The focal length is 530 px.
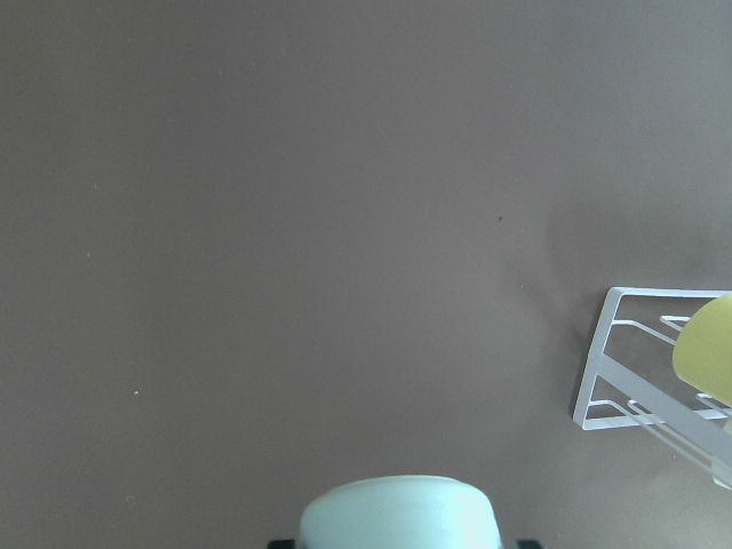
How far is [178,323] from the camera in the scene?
0.353 metres

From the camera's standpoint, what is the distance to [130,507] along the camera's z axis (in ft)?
1.270

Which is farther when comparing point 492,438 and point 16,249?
point 492,438

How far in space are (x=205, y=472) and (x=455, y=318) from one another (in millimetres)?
222

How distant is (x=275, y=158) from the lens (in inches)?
13.28

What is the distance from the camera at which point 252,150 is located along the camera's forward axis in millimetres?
332

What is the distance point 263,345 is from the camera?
0.376 metres

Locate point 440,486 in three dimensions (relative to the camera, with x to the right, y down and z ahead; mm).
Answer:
(20, 57, 144)

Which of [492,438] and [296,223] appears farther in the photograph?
[492,438]

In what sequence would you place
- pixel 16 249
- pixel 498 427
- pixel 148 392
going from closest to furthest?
1. pixel 16 249
2. pixel 148 392
3. pixel 498 427

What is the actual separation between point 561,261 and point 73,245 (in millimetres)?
349

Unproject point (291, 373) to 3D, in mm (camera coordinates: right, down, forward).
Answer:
(-55, 70, 390)

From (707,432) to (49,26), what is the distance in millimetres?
474

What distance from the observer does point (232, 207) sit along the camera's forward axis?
0.339 metres

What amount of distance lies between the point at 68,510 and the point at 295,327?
0.674 ft

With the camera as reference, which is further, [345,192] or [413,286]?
[413,286]

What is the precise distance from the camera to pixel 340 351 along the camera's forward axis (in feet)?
1.297

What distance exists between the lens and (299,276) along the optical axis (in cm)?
36.7

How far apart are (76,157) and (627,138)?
38.3 cm

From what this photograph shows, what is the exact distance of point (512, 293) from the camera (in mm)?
424

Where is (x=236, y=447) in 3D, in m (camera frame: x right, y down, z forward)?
(-0.097, 0.127, 0.396)

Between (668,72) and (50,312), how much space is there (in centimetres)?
46.3

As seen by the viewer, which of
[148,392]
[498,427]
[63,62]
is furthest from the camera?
[498,427]
